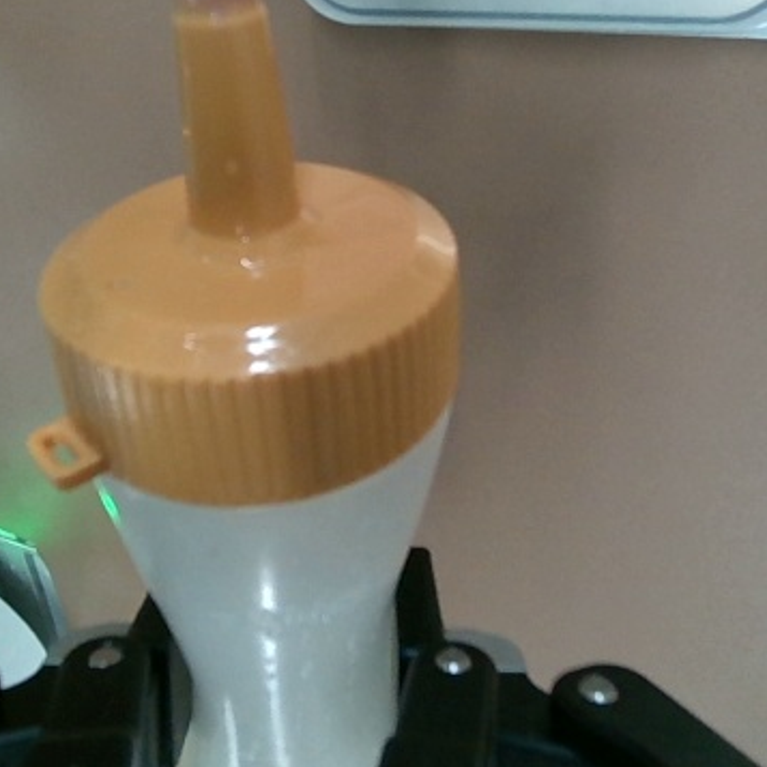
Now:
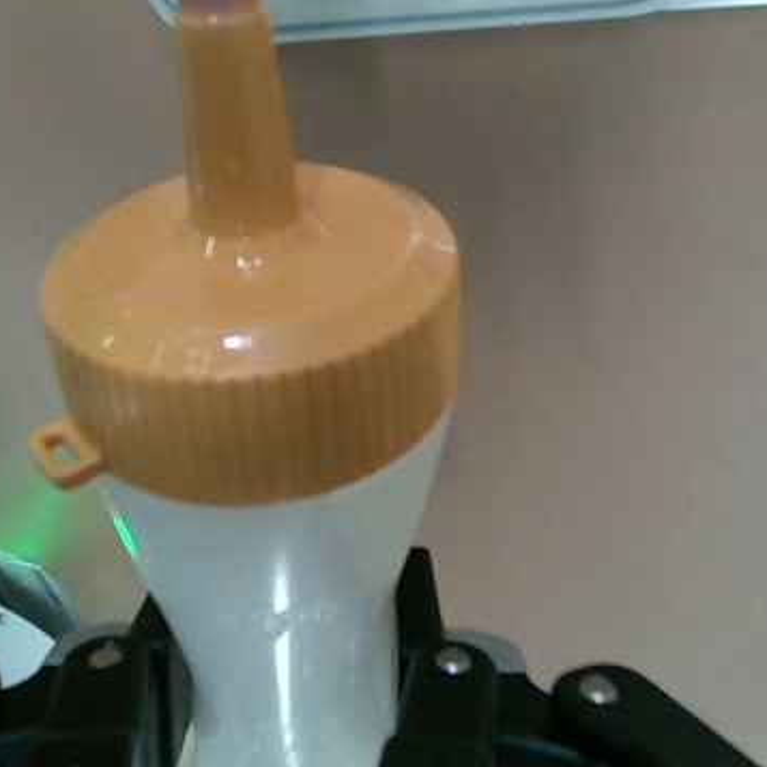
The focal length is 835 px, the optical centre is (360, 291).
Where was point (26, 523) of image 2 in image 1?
[29, 501]
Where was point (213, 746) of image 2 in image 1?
moved
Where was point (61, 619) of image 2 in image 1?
[41, 608]
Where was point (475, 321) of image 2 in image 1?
[523, 327]
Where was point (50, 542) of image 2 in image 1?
[47, 526]
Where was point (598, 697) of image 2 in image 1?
on the gripper
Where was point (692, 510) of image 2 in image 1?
[704, 546]
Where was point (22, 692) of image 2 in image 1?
on the gripper
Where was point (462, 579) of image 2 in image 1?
[463, 601]
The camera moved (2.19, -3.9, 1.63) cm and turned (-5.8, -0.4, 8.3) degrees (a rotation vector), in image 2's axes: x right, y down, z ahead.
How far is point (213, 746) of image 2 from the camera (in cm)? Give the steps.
Same point in image 1: it moved, so can't triangulate
Depth by eye ≈ 12.7 cm
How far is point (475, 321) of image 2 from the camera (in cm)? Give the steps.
Same point in image 1: (523, 327)
Lens distortion: small
Without the rotation = (523, 327) rotated by (5.8, 0.4, -8.3) degrees = (527, 218)
Shift in y = 218 − 321 = -103 px
Pixels from centre = 218 − 291 = -73 px
Depth = (focal length × move down − pixels from centre × move ahead) ÷ shift = (835 × (-3.9) − (-73) × 1.63) ÷ (-103) = (-3256.5 − (-118.99)) ÷ (-103) = -3137.51 ÷ (-103) = 30.5 cm
